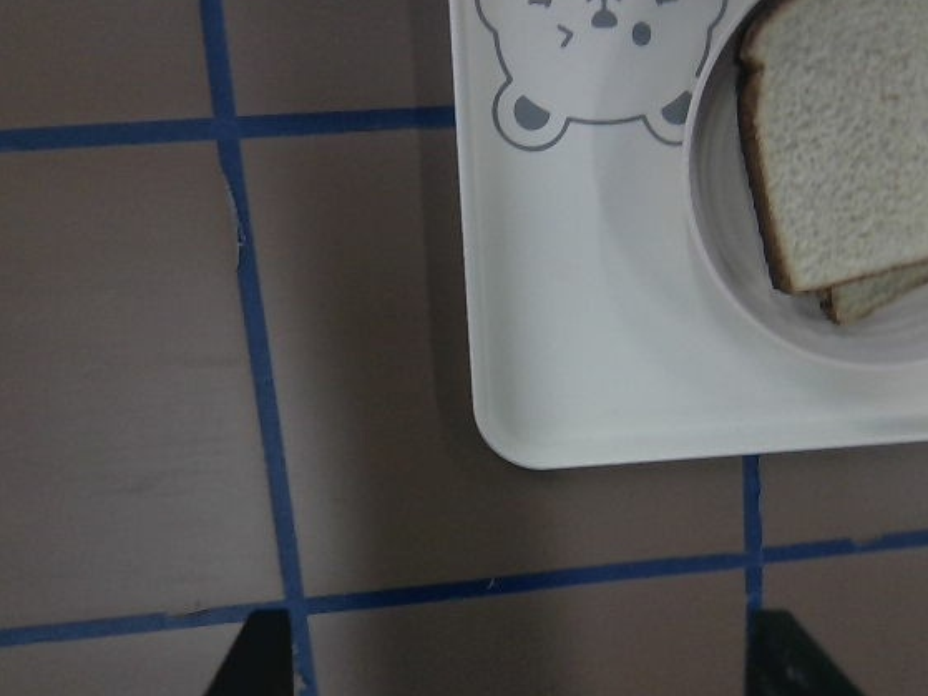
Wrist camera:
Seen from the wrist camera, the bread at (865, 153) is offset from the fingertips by 17.6 cm right.
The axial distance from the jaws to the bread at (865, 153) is 21.2 cm.
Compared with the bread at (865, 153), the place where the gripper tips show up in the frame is lower.
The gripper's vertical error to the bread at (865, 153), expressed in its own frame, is 12.8 cm up.
